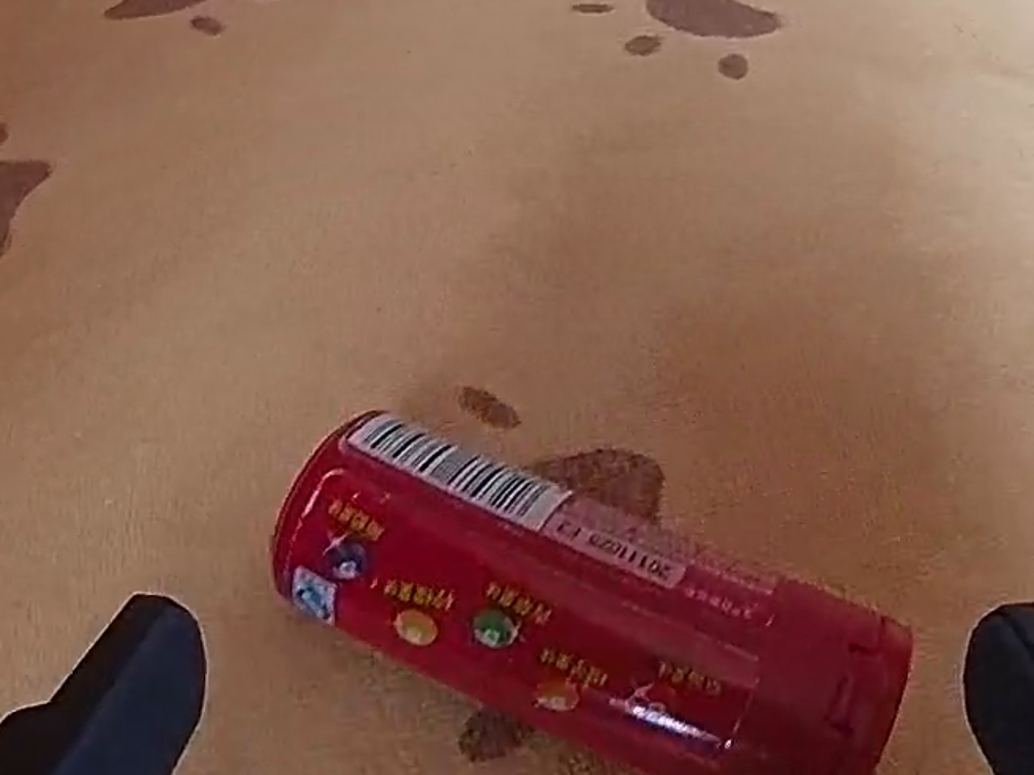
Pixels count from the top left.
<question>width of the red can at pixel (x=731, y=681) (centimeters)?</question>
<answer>3 centimeters</answer>
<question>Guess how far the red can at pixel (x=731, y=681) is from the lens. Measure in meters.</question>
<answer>0.12 meters</answer>
